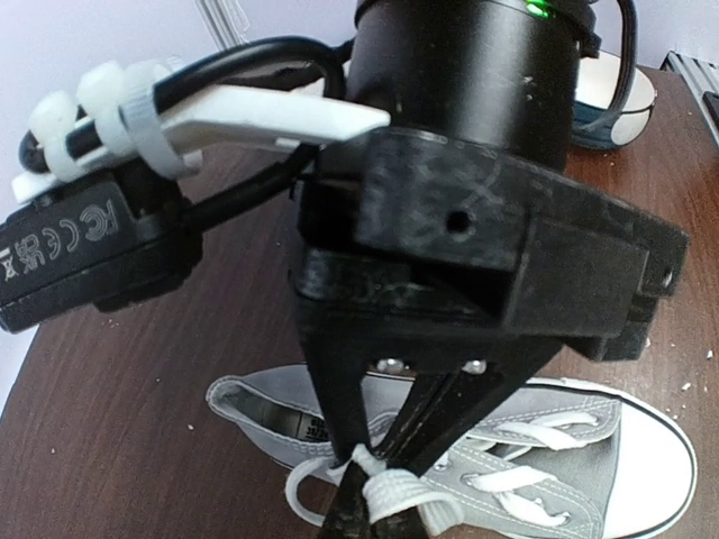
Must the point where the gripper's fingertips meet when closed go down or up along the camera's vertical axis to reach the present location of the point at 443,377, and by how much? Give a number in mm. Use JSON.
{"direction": "up", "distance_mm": 26}

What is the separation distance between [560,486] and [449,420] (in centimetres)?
10.8

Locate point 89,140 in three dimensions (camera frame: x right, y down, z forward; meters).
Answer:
(-0.046, -0.023, 0.047)

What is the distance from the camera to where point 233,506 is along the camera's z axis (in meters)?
0.204

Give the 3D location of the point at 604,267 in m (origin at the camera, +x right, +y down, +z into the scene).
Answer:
(0.033, -0.002, 0.046)

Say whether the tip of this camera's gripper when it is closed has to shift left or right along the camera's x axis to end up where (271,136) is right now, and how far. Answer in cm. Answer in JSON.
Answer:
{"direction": "left", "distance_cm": 1.7}

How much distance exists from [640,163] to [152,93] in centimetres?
36.8

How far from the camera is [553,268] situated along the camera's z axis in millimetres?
43

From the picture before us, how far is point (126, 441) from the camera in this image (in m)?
0.240

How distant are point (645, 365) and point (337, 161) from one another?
23.6 centimetres

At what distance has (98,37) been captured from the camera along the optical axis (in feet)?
1.138

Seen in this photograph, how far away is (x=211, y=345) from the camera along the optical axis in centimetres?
26.9

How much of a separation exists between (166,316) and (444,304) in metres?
0.293

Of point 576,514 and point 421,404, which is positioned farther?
point 576,514

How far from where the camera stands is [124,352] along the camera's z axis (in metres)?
0.284

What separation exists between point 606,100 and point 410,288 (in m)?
0.355

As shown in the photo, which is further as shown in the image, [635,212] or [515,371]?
[515,371]

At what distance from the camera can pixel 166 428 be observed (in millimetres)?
240

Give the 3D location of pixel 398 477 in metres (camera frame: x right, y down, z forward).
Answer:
(0.007, 0.046, 0.081)

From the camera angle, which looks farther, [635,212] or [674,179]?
[674,179]

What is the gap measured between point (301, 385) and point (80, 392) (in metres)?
0.245

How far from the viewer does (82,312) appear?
32.3 cm

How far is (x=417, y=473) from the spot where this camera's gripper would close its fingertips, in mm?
18

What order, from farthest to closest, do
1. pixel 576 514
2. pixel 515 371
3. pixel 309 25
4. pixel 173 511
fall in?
1. pixel 309 25
2. pixel 173 511
3. pixel 576 514
4. pixel 515 371

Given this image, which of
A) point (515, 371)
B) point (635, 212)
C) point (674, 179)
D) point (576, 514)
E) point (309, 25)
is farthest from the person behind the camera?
point (309, 25)

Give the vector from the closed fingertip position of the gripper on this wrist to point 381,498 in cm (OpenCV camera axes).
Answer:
(0.2, -0.6, -2.0)

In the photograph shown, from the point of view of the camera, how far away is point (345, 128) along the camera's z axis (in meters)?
0.056
